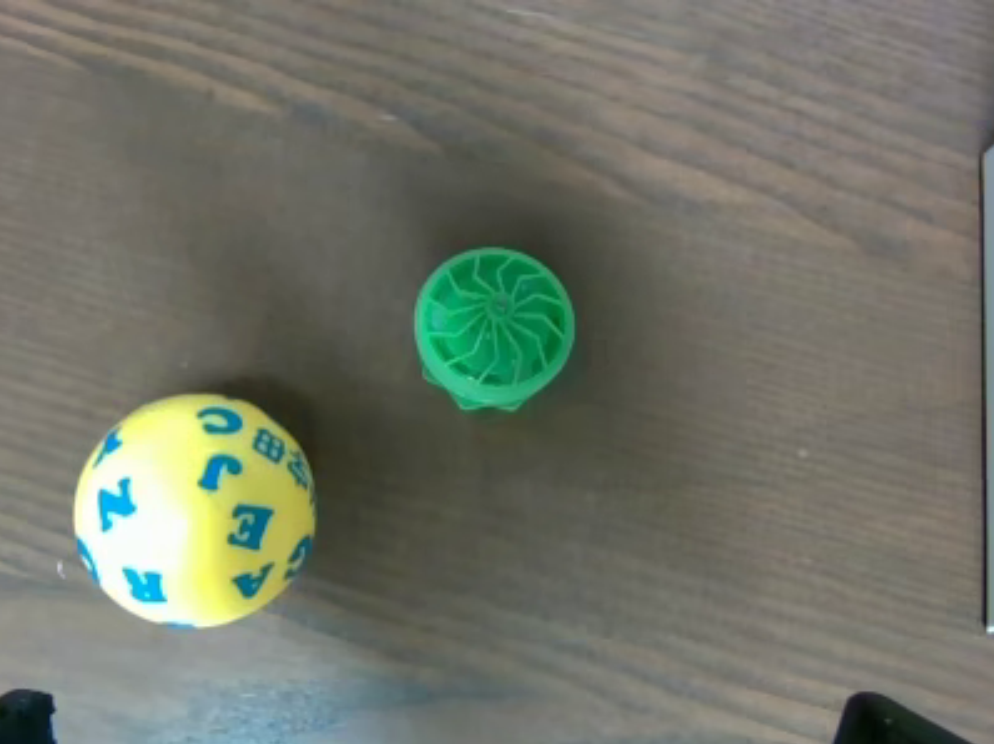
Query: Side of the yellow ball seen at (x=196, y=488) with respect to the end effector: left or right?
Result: left
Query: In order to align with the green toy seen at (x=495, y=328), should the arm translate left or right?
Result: right
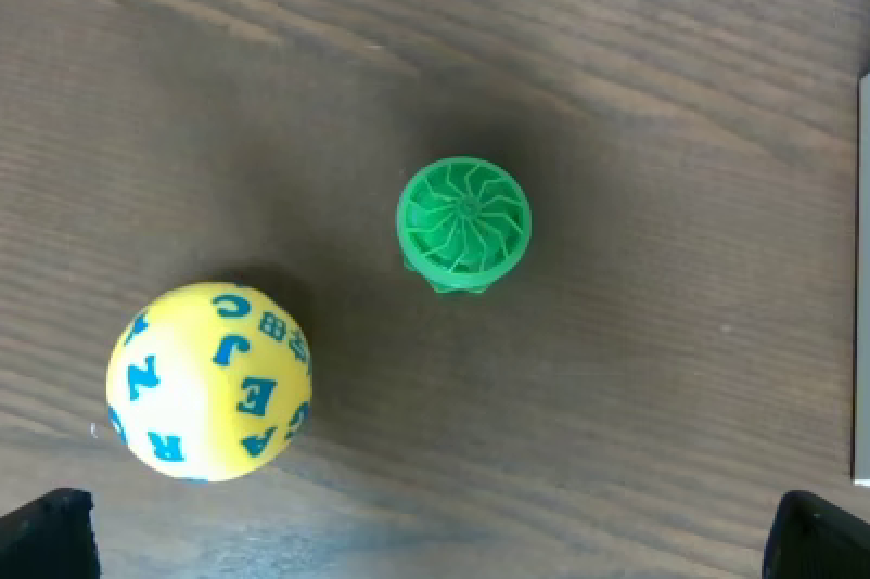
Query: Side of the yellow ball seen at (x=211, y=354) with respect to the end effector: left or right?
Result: left
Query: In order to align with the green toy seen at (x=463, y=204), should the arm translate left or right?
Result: right
